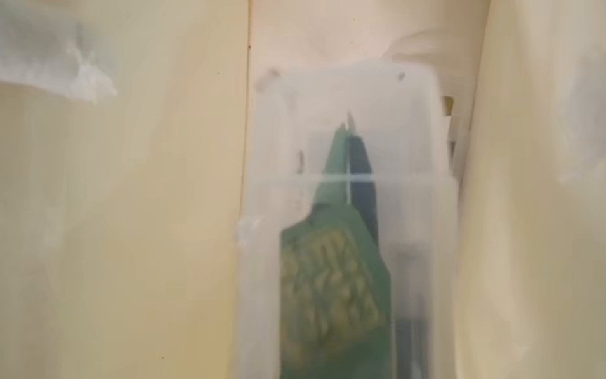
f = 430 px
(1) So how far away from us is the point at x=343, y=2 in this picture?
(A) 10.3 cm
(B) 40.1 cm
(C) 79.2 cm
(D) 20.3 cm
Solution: (D)
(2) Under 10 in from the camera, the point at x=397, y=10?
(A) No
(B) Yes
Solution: (B)
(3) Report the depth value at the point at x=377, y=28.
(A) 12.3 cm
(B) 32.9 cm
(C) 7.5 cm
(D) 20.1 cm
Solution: (D)
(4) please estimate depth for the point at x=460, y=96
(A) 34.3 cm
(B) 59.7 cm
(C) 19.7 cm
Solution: (C)
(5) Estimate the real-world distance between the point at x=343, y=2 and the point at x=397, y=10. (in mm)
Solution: 25 mm
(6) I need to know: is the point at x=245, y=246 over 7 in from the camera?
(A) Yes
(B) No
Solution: (B)
